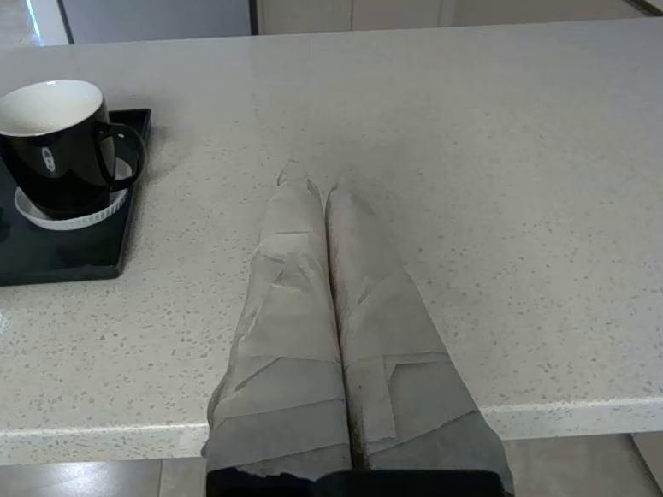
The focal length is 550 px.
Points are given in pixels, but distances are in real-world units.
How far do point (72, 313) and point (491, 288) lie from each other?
0.295 metres

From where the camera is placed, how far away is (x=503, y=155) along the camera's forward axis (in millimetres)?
524

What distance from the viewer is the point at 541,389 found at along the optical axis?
1.150ft

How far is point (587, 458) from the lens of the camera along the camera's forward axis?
124.5 cm

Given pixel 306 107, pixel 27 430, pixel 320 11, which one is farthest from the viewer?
pixel 320 11

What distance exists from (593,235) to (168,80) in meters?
0.449

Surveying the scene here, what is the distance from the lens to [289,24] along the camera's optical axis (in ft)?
5.910

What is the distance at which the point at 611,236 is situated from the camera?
17.70 inches

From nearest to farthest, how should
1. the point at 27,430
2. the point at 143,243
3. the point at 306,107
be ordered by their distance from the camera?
the point at 27,430
the point at 143,243
the point at 306,107

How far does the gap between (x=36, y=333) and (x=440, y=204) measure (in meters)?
0.324

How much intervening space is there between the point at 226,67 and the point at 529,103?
13.16 inches

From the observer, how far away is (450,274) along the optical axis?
414 millimetres

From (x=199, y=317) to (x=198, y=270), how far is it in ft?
0.145

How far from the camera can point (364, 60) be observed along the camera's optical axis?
0.653 meters

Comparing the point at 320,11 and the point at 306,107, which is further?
the point at 320,11

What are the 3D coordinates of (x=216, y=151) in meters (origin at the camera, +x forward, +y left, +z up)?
(0.510, 0.108, 0.091)

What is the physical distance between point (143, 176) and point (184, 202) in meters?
0.056

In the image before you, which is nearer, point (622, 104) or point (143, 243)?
point (143, 243)

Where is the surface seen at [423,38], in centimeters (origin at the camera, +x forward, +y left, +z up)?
(70.5, -11.5, 26.4)

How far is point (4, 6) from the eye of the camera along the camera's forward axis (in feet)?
10.674

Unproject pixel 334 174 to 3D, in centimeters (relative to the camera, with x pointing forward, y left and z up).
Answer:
(49.4, -0.2, 6.6)

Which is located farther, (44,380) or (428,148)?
(428,148)

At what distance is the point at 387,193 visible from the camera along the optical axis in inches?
18.76
